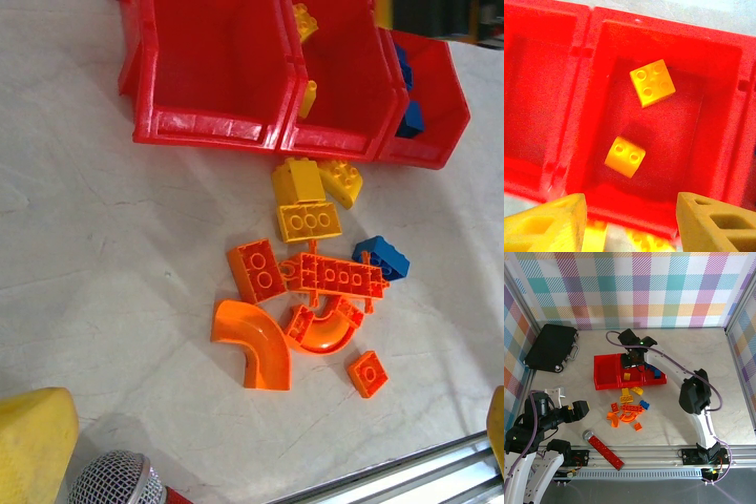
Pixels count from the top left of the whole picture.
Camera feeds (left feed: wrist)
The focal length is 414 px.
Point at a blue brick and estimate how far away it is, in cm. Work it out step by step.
Position in the image: (382, 257)
Opposite edges: (358, 242), (408, 272)
Span in the image = √((408 - 358)² + (272 - 242)²) = 58 px
True span ≈ 5.7 cm
Depth = focal length · true span / span in the image = 414 · 5.7 / 58 = 40.7 cm
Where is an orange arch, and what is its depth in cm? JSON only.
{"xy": [254, 341], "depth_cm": 32.2}
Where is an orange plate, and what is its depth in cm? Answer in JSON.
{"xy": [338, 275], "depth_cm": 37.0}
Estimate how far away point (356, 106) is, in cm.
42.5
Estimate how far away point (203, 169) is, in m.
0.351
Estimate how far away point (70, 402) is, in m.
0.093
